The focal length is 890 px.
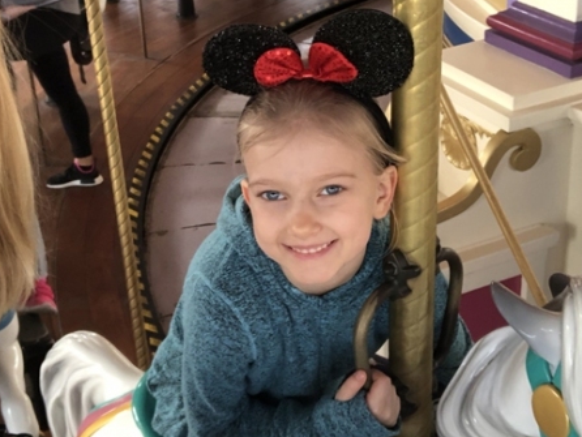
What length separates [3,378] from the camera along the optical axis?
1.36 meters

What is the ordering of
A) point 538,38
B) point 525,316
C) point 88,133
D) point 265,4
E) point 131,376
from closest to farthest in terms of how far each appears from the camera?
1. point 525,316
2. point 131,376
3. point 538,38
4. point 88,133
5. point 265,4

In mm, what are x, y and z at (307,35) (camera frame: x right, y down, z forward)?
(96, -1072, 5141)

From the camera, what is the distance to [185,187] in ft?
12.1

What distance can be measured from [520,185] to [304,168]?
1.41 meters

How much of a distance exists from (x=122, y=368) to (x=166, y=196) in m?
2.12

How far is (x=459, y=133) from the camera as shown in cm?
102

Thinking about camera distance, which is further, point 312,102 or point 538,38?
point 538,38

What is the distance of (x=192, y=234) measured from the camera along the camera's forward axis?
3344 mm

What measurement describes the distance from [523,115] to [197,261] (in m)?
1.26

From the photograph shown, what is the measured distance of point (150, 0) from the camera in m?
5.93

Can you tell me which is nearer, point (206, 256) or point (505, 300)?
point (505, 300)

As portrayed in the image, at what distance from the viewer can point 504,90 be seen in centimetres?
209

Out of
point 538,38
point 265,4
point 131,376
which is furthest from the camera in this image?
point 265,4

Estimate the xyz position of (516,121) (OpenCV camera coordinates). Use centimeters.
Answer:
(53, -23, 209)

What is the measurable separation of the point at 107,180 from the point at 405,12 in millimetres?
3194

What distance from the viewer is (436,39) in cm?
81

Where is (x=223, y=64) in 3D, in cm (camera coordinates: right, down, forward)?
(-7, -16, 90)

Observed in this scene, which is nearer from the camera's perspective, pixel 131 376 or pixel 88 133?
pixel 131 376

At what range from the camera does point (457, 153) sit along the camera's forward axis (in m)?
2.22

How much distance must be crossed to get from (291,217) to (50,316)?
1531 millimetres

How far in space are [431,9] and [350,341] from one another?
1.36ft

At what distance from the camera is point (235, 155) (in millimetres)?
3943
